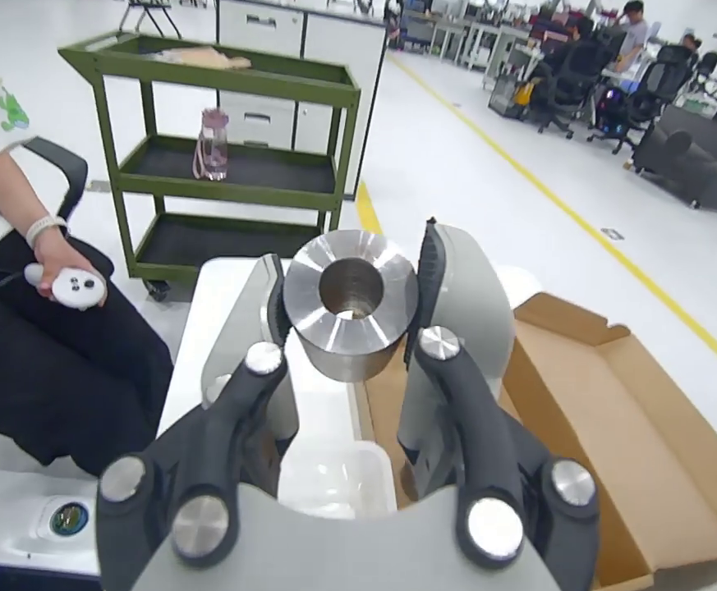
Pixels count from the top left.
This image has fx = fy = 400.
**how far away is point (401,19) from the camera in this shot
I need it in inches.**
around 203.2 inches

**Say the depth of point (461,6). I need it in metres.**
around 5.096 metres

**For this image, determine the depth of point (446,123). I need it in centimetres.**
around 337.9 centimetres

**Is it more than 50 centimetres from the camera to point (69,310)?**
yes

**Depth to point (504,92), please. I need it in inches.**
around 155.1 inches

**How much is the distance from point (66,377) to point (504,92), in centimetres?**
around 450.9 centimetres

